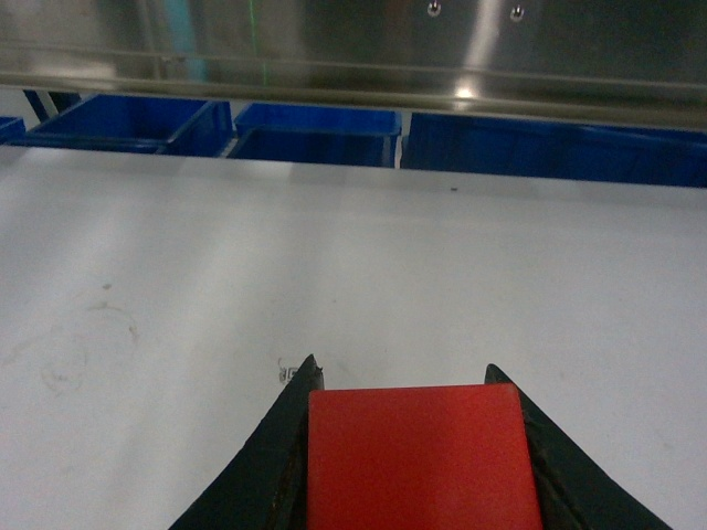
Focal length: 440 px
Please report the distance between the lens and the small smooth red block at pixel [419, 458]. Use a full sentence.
The distance between the lens and the small smooth red block at pixel [419, 458] is 6.8 cm.
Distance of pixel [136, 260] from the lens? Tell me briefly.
Pixel [136, 260] has a depth from the camera of 34.9 cm.
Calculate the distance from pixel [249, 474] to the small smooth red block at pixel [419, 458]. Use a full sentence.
Between pixel [249, 474] and the small smooth red block at pixel [419, 458], the distance is 2.6 cm.
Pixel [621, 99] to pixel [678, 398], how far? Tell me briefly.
Between pixel [621, 99] and pixel [678, 398], the distance is 22.4 cm.
